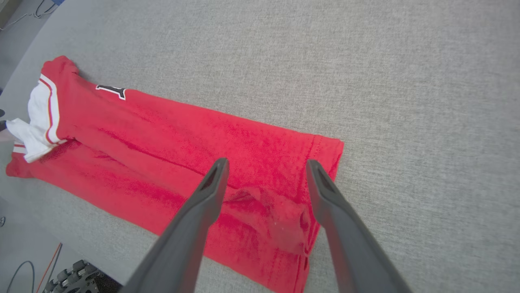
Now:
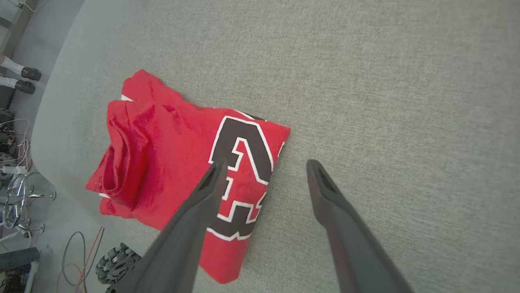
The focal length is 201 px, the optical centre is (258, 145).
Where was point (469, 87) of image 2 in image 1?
[401, 54]
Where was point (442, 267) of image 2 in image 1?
[395, 218]
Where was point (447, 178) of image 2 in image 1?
[390, 132]
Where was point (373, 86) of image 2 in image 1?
[321, 59]
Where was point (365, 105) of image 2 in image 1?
[313, 75]
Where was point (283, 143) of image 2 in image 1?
moved
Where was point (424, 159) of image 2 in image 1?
[368, 117]
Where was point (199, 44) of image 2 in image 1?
[163, 35]
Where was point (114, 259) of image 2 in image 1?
[64, 283]
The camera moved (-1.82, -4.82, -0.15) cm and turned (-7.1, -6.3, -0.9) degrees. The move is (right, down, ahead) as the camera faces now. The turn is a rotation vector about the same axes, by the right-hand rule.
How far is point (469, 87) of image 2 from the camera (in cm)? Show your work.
Same point in image 1: (401, 54)
Lens distortion: too large to triangulate
Estimated depth ~ 13.7 cm
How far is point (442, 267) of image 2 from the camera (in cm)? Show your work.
Same point in image 1: (395, 218)
Lens distortion: too large to triangulate
Estimated depth ~ 12.9 cm
